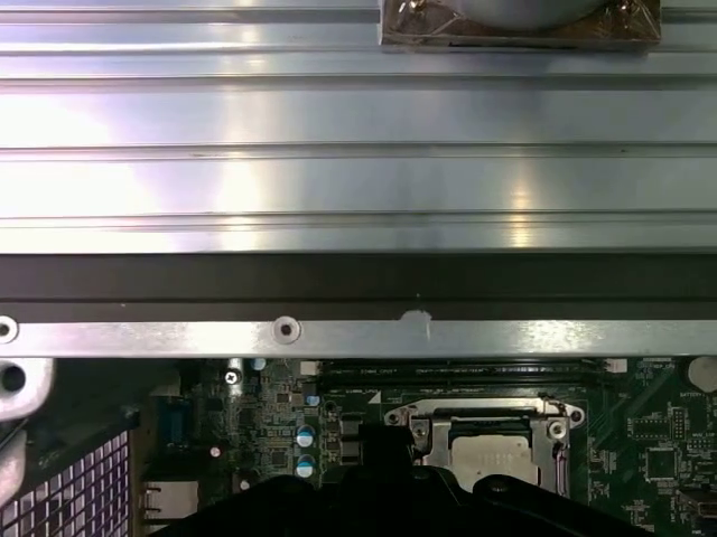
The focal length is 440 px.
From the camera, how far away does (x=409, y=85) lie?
10.26 inches

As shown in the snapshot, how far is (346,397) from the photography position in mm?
230

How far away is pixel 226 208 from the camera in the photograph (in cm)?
26.1

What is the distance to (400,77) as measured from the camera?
0.260 metres

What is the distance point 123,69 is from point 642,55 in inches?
12.13

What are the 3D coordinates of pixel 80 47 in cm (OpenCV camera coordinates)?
(-16.4, -13.4, 25.9)

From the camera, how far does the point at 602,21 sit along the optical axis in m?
0.253

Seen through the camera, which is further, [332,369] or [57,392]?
[332,369]

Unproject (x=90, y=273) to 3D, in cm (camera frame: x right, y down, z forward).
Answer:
(-4.8, 0.0, 7.9)

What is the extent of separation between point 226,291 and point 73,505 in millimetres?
131

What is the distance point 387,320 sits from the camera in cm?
8.0

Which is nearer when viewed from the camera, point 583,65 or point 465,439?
point 465,439

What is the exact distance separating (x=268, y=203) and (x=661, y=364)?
23.4 cm

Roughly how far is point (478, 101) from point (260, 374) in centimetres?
20.0

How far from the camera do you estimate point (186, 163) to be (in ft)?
0.852

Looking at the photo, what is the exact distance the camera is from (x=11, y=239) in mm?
259

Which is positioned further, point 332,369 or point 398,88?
point 398,88

